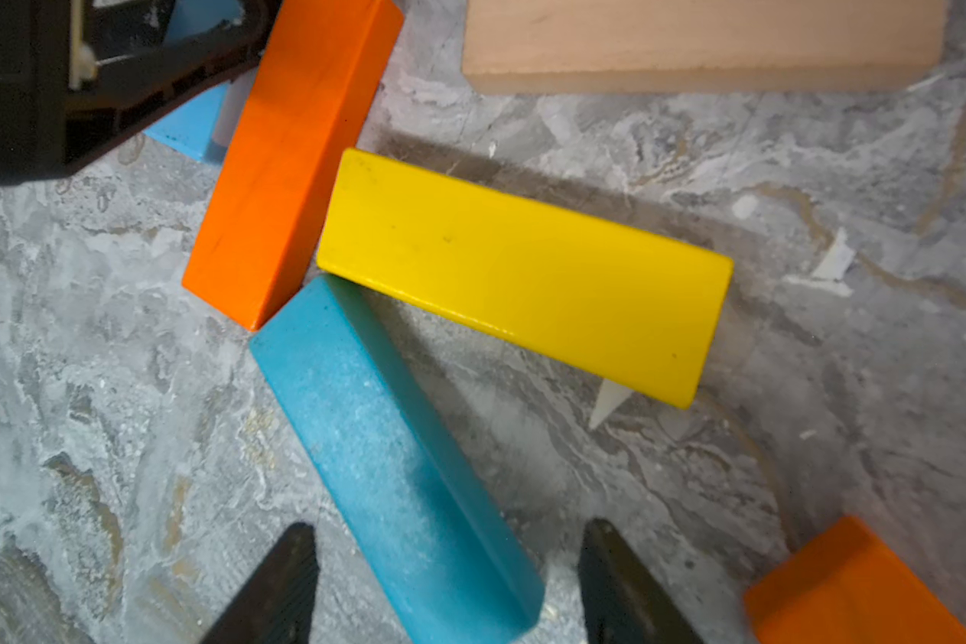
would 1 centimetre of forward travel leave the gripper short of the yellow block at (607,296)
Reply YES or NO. YES
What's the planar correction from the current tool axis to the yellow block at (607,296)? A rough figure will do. The gripper should go 3 centimetres to the right and 3 centimetres up.
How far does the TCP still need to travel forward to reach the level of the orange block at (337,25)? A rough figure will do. About 8 centimetres along the axis.
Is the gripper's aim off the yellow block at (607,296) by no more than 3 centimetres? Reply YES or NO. NO
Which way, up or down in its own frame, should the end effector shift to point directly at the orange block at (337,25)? Move up.
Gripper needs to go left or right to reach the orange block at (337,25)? Left.
